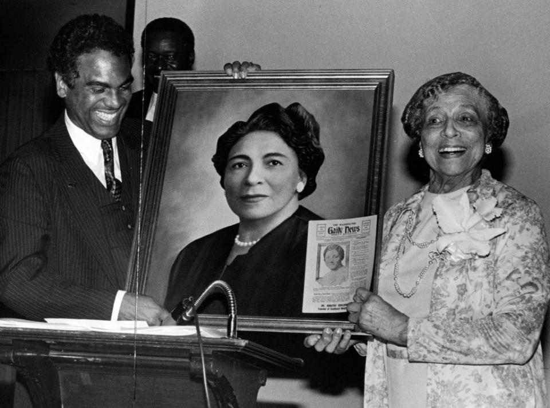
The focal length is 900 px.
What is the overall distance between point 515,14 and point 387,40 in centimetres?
62

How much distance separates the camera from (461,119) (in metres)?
2.97

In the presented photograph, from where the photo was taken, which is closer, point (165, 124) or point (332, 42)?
point (165, 124)

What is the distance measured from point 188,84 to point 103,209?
0.62 m

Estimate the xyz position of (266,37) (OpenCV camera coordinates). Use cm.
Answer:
(-4, -83, 452)

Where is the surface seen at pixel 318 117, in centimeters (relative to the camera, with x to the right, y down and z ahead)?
(15, -31, 323)

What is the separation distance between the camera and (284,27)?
178 inches

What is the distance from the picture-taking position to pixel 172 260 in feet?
10.2

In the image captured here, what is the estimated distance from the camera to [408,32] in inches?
176

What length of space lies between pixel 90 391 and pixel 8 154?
2.67ft

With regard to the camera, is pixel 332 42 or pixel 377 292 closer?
pixel 377 292

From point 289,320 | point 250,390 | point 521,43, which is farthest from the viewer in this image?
point 521,43

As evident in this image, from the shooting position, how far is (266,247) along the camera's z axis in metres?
3.15

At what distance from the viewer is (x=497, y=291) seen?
9.04 ft

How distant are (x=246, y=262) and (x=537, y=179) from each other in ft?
5.83

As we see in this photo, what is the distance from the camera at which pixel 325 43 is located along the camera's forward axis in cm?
448

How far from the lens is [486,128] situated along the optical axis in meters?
2.99

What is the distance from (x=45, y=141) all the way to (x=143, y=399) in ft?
3.18

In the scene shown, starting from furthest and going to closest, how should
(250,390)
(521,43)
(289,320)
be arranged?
(521,43)
(289,320)
(250,390)

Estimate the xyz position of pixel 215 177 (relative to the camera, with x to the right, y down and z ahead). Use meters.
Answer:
(-0.21, -0.09, 3.24)

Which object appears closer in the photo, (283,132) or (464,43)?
(283,132)

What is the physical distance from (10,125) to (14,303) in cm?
53

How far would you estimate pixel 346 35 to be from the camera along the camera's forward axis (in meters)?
4.48
